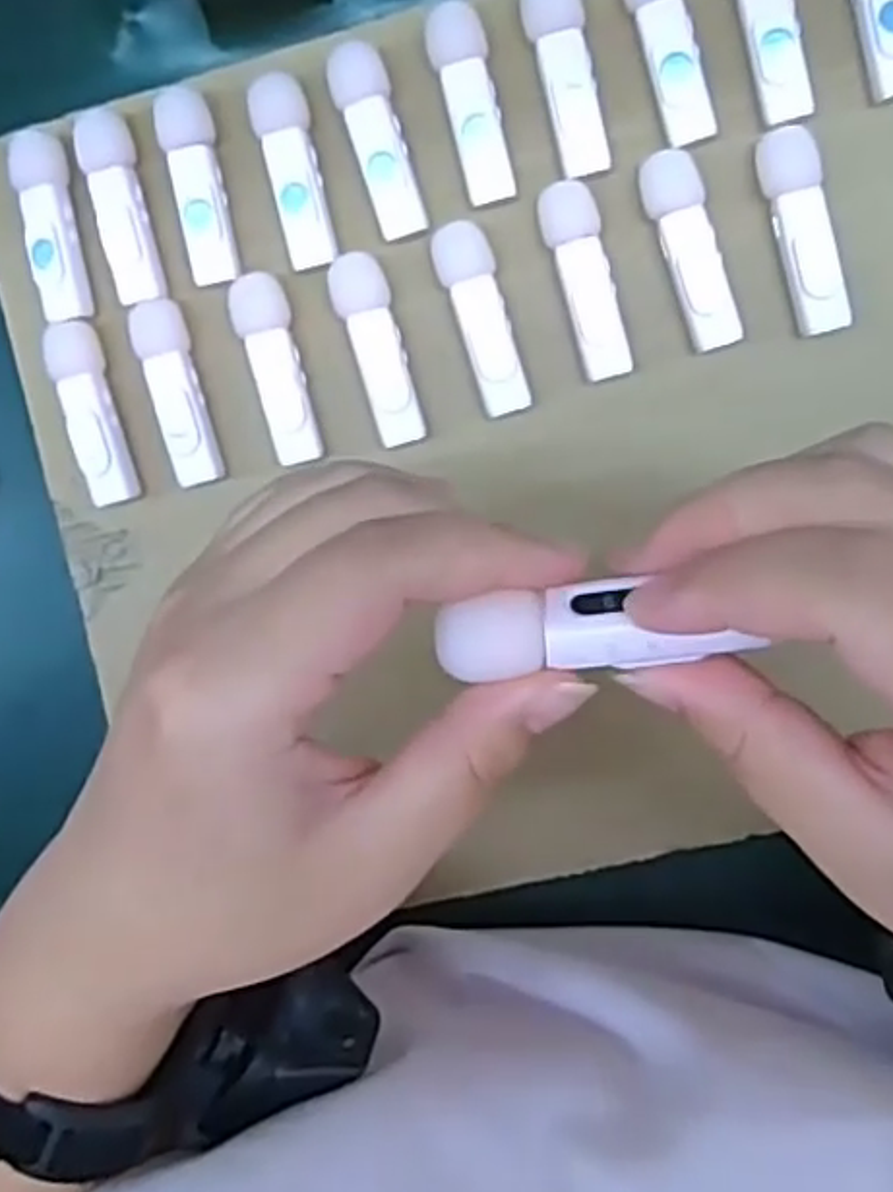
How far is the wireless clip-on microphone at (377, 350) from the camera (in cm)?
37.1
